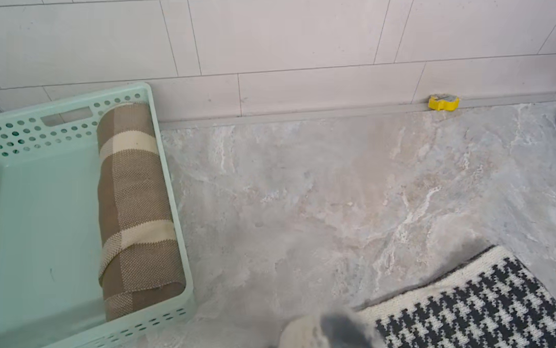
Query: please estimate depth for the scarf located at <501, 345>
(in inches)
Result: approx. 15.6in
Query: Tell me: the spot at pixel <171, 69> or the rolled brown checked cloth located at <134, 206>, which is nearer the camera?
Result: the rolled brown checked cloth located at <134, 206>
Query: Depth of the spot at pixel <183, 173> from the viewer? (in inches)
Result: approx. 20.8in
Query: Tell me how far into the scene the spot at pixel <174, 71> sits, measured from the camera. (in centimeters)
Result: approx. 53.5cm
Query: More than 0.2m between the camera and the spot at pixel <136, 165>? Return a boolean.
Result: true
